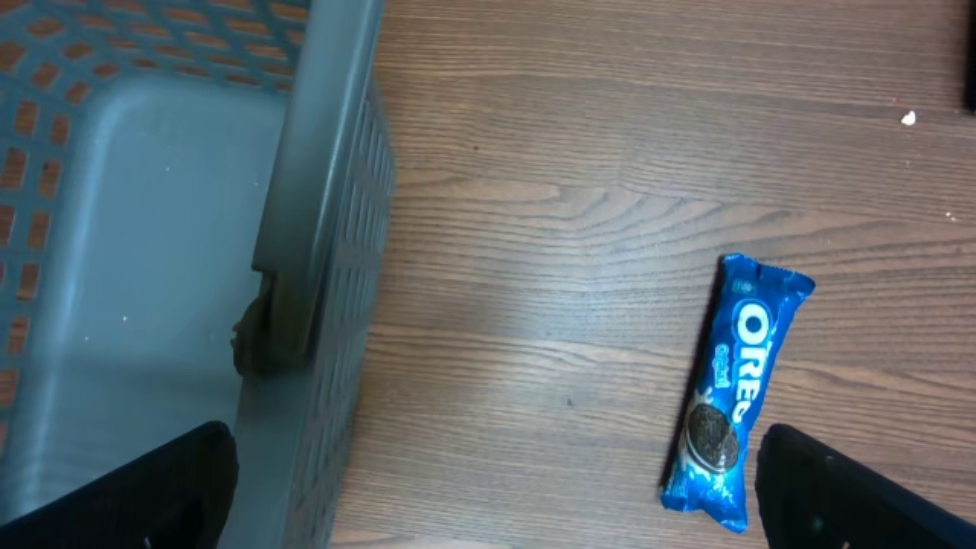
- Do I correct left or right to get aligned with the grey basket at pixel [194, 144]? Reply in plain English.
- To bring the tool in line with the grey basket, nudge it left.
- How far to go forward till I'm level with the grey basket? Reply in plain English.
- To be level with the grey basket, the gripper must still advance 32.2 cm.
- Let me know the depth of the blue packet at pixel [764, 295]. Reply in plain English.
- Relative to the camera, the blue packet sits at a depth of 36.3 cm.
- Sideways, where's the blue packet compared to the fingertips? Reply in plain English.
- In the left-right direction, the blue packet is displaced from the claw by 20.2 cm to the right.
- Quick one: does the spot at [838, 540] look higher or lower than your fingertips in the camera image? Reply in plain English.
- The spot at [838, 540] is lower in the camera image.
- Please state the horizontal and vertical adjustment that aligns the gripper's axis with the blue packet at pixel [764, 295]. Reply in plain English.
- To line the gripper up with the blue packet at pixel [764, 295] in its own frame, it should move 20.2 cm to the right and 10.0 cm down.
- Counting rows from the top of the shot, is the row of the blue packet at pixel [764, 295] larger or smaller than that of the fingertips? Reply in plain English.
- The row number is smaller for the blue packet at pixel [764, 295].
